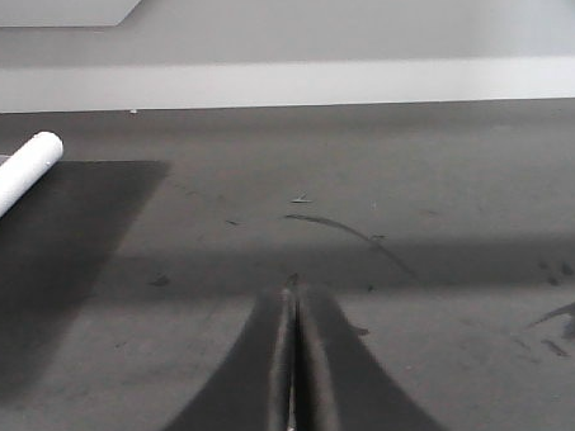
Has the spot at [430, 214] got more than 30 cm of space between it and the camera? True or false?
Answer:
true
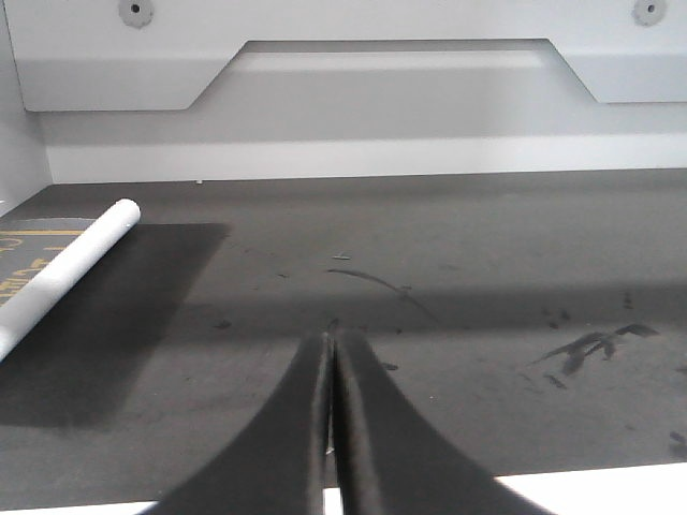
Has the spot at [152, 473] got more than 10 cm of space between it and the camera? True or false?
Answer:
true
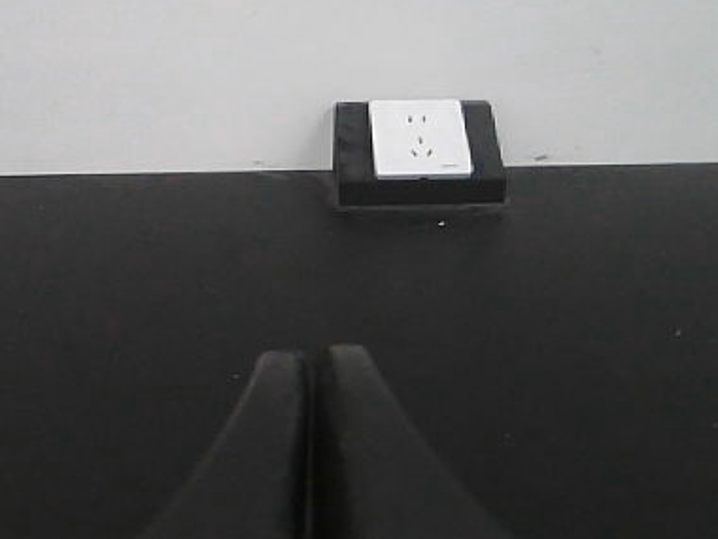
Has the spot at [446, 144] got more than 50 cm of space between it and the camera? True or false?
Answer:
true
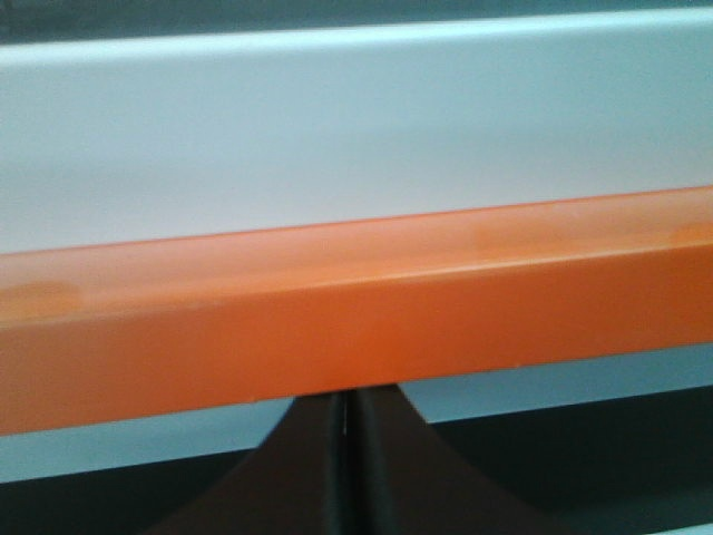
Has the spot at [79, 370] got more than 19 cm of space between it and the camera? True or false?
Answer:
false
